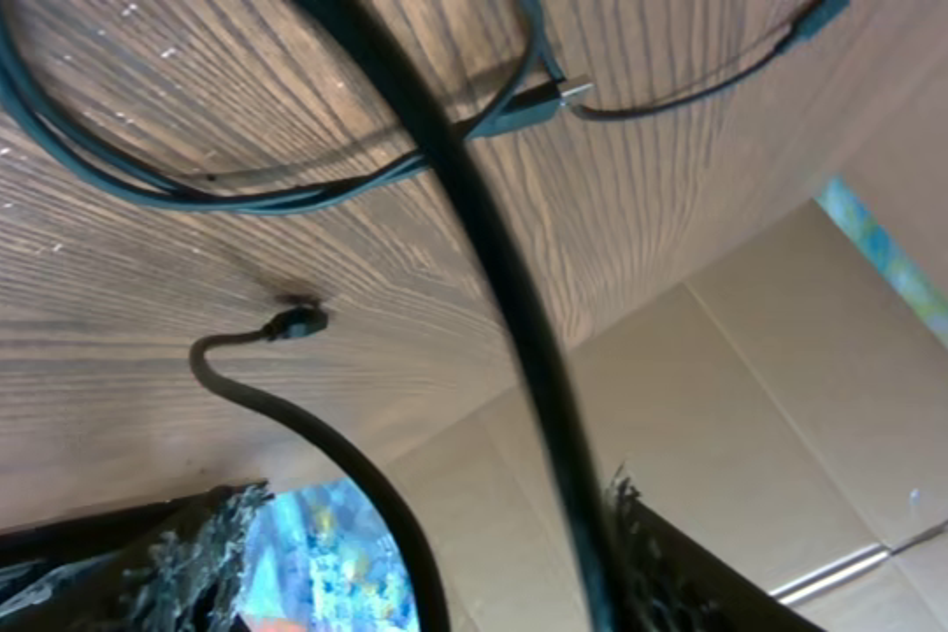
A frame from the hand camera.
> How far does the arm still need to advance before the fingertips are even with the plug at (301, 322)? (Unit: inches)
It's 7.0 inches.
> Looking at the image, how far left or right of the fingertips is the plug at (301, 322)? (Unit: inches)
2.5 inches to the left or so.
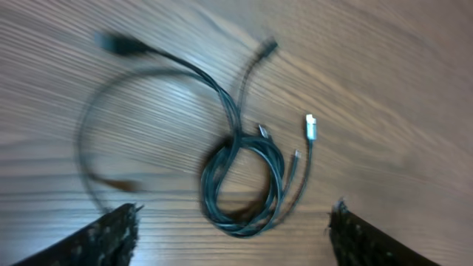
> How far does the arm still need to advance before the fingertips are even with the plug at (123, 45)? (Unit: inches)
It's 6.1 inches.
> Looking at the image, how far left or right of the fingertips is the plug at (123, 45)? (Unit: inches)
4.0 inches to the left or so.
